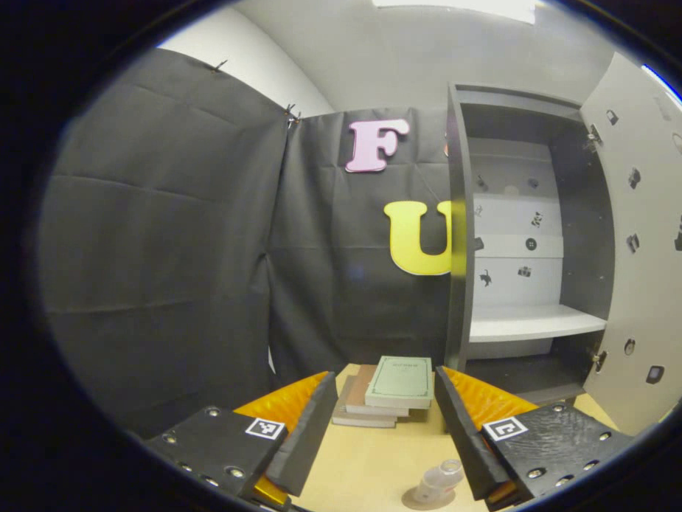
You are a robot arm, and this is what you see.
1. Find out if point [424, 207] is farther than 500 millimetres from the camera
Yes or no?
Yes.
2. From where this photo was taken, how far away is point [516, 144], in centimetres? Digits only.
57.5
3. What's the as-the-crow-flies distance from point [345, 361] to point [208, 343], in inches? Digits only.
24.2
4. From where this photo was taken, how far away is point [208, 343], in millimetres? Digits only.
703
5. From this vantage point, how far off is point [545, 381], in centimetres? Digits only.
36.0
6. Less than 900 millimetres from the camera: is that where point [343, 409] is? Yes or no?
Yes.
